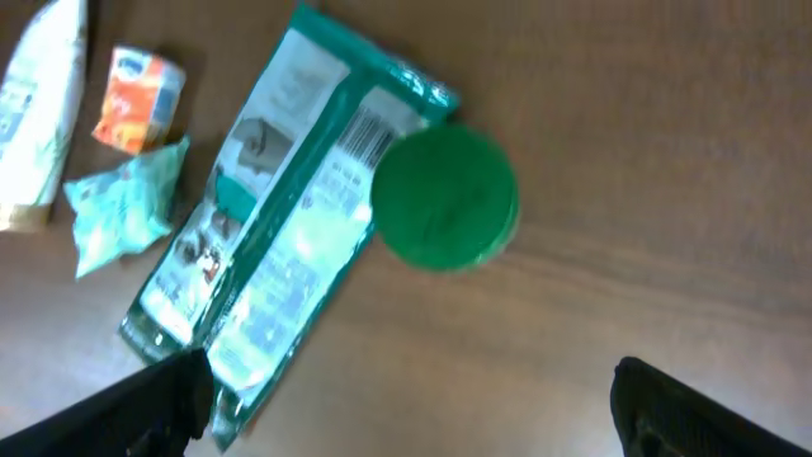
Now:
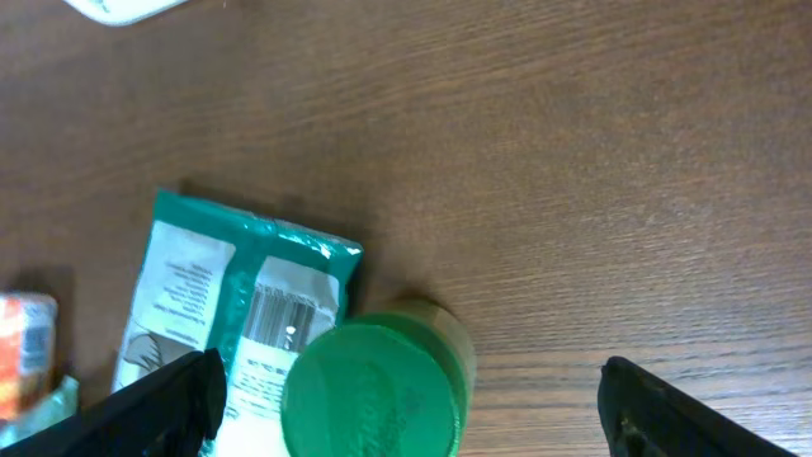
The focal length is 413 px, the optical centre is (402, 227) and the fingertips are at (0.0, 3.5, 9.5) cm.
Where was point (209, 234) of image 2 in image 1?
[333, 51]
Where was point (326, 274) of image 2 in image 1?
[420, 115]
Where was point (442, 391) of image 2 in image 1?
[504, 193]
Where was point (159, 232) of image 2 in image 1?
[290, 39]
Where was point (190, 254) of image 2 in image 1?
[312, 65]
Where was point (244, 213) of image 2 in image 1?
[366, 44]
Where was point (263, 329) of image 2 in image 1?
[353, 143]
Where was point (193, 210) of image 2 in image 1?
[324, 28]
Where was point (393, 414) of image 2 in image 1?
[461, 198]
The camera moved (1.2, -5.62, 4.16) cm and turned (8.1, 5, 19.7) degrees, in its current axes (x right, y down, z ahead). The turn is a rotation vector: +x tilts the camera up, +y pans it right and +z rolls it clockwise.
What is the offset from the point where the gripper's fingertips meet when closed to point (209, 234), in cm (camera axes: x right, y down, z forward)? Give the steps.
In image 1: (333, 51)
Lens distortion: small
Corrected for the turn = (333, 51) rotated by (-8.1, -5, -19.7) degrees = (255, 150)
Disparity in y = 150 − 234 = -84 px
Pixels from centre = 150 − 227 = -77 px
Depth = (focal length × move down − pixels from centre × move ahead) ÷ disparity = (413 × (-5.62) − (-77) × 4.16) ÷ (-84) = (-2321.06 − (-320.32)) ÷ (-84) = -2000.74 ÷ (-84) = 23.8 cm
Right of the camera = (x − centre x) × depth ÷ focal length = (209 − 402) × 23.8 ÷ 413 = -11.1 cm
Down from the camera = (y − centre y) × depth ÷ focal length = (234 − 227) × 23.8 ÷ 413 = 0.4 cm
From the fingertips = (right, down, depth) − fingertips = (-11.1, 0.4, 23.8) − (0.0, 3.5, 9.5) = (-11.1, -3.1, 14.3) cm
Between the fingers? no
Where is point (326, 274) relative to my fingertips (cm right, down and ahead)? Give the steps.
In image 1: (420, 115)
Lens distortion: small
Corrected for the turn = (420, 115) rotated by (-8.1, -5, -19.7) degrees = (356, 181)
Disparity in y = 181 − 274 = -93 px
Pixels from centre = 181 − 227 = -46 px
Depth = (focal length × move down − pixels from centre × move ahead) ÷ disparity = (413 × (-5.62) − (-46) × 4.16) ÷ (-93) = (-2321.06 − (-191.36)) ÷ (-93) = -2129.7 ÷ (-93) = 22.9 cm
Right of the camera = (x − centre x) × depth ÷ focal length = (326 − 402) × 22.9 ÷ 413 = -4.2 cm
Down from the camera = (y − centre y) × depth ÷ focal length = (274 − 227) × 22.9 ÷ 413 = 2.6 cm
From the fingertips = (right, down, depth) − fingertips = (-4.2, 2.6, 22.9) − (0.0, 3.5, 9.5) = (-4.2, -0.9, 13.4) cm
Between the fingers? no
